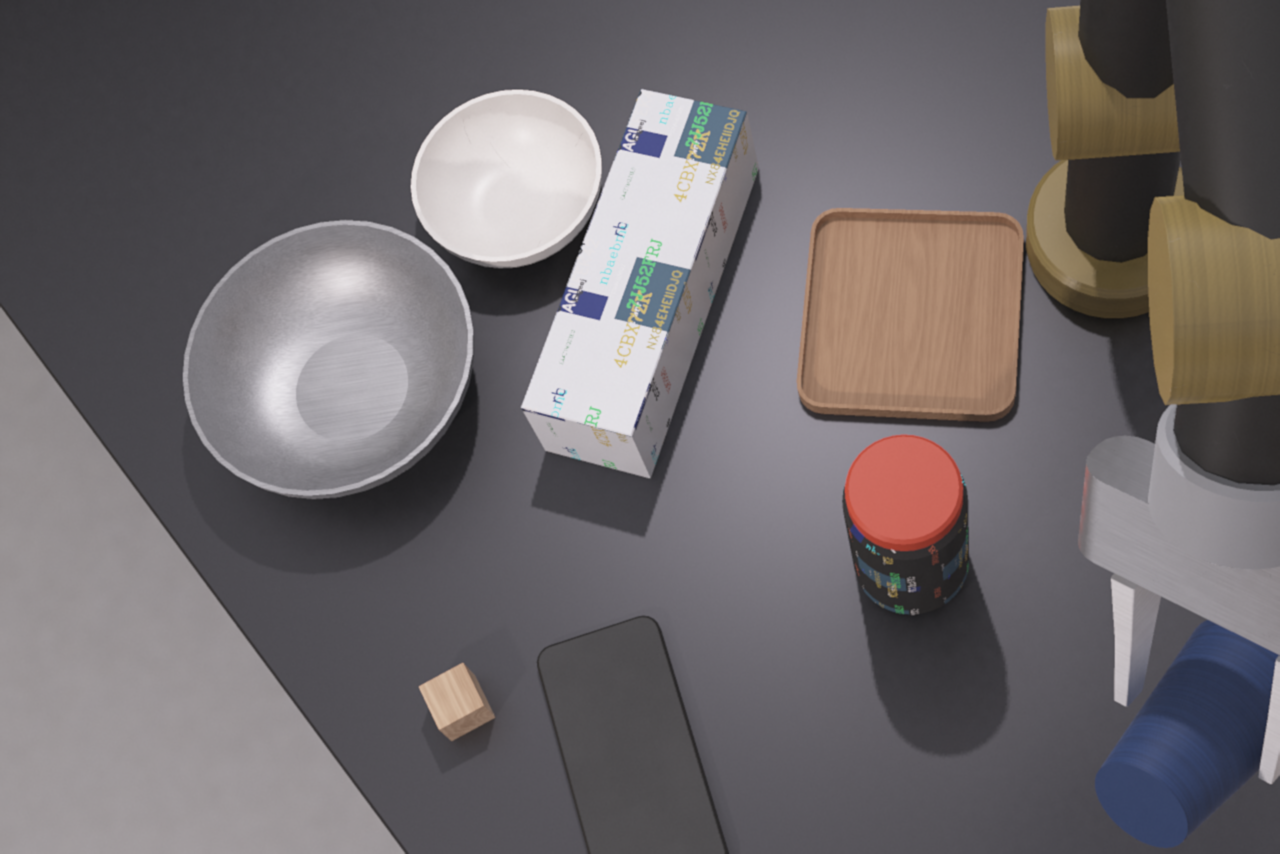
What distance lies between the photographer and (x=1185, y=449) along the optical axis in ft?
2.544

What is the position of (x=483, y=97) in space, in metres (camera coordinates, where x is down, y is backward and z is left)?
(-0.210, -1.247, 0.100)

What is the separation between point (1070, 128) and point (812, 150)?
10.85 inches

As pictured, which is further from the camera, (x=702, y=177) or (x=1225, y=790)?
(x=702, y=177)

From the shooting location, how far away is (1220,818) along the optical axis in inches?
41.42

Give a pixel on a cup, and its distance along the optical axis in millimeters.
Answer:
(1191, 738), 869 millimeters

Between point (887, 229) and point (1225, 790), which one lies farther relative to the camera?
point (887, 229)

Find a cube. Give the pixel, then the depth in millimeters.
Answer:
(456, 702), 1115 millimeters

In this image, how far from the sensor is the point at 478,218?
126.0cm

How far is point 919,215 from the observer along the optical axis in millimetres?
1205

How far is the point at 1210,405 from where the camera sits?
75.0 cm

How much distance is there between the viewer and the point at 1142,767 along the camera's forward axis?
33.91 inches

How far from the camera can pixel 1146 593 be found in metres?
0.869

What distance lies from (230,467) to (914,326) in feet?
1.376

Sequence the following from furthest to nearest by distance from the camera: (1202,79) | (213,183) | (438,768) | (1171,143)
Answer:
1. (213,183)
2. (438,768)
3. (1171,143)
4. (1202,79)

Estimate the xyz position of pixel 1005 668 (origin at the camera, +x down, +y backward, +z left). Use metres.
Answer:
(0.136, -1.101, -0.206)

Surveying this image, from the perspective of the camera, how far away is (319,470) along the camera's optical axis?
3.946 feet

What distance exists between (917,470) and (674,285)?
20.6 centimetres

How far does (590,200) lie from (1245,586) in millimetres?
531
